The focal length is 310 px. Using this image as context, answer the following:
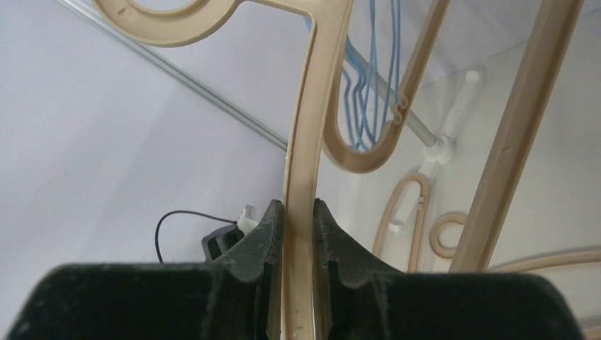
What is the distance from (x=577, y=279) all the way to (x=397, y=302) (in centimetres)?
48.4

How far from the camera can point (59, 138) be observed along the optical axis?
28.74 inches

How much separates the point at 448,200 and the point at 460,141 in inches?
4.96

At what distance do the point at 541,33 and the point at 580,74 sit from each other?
1.490 feet

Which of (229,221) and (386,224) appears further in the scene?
(229,221)

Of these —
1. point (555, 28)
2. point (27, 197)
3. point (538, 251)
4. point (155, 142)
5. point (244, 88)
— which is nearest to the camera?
point (555, 28)

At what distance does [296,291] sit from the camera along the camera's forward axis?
130 mm

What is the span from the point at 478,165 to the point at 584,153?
0.463 feet

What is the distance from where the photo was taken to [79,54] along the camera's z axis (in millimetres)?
786

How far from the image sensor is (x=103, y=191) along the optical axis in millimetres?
770

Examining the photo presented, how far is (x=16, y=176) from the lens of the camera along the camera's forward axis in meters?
0.671

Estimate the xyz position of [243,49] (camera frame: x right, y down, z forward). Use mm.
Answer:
(-157, -315, 799)

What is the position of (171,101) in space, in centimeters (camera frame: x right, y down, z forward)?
(-39.9, -20.7, 91.9)

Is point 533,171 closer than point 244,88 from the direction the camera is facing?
Yes

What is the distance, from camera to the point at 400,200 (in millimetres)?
627

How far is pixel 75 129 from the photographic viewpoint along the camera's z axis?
0.755 m

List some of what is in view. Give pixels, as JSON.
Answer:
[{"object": "tan hanger", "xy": [305, 142]}]

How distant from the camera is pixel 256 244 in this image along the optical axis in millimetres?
90
